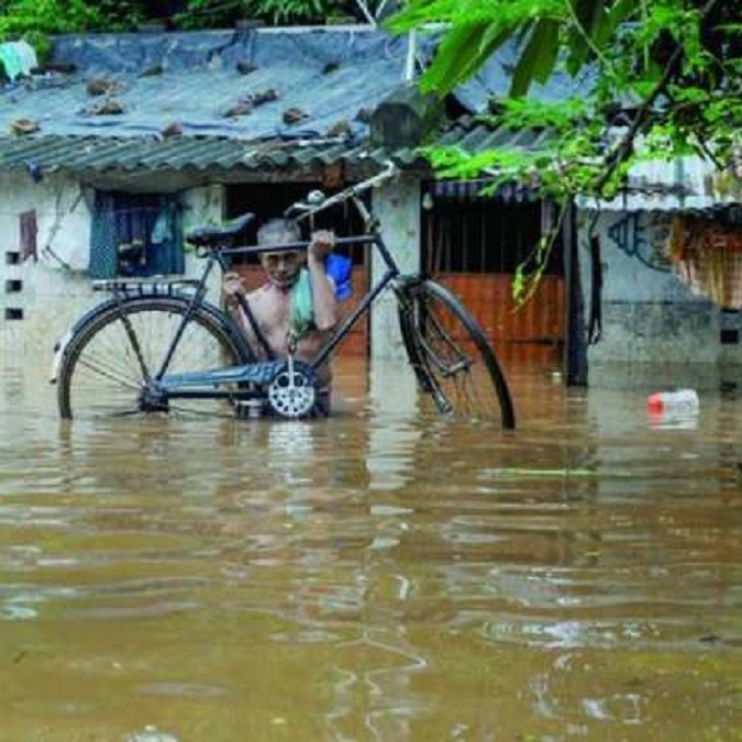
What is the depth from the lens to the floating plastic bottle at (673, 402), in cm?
1232.8
